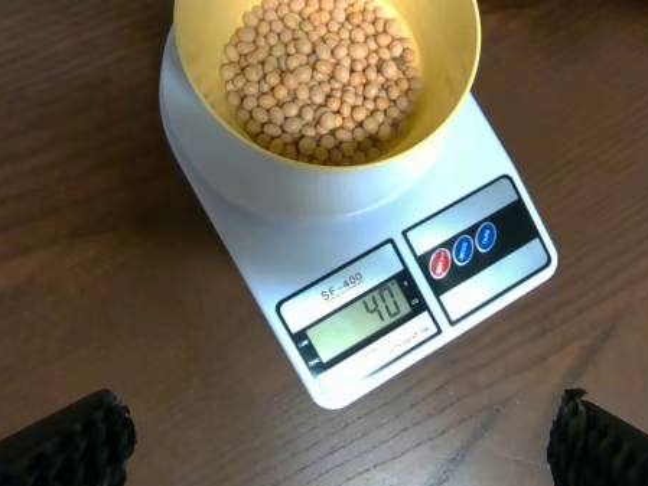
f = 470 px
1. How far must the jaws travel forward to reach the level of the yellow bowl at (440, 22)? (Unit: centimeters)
Something like 16.1 centimeters.
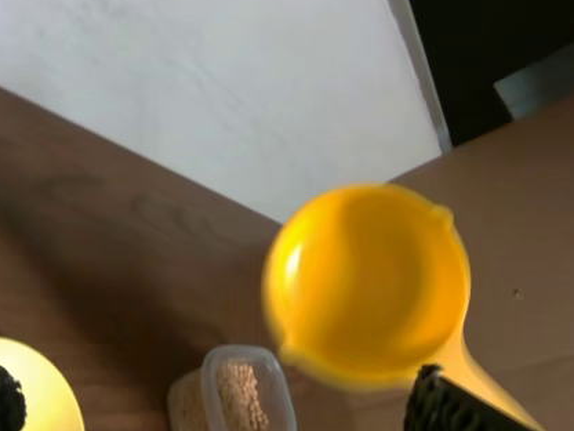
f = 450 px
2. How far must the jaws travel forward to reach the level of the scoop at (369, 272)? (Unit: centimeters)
Something like 6.9 centimeters.
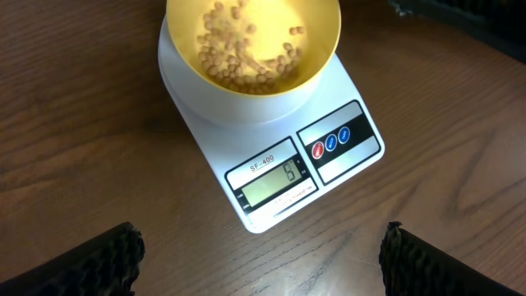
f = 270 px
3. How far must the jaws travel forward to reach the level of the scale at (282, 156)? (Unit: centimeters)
Something like 13.7 centimeters.
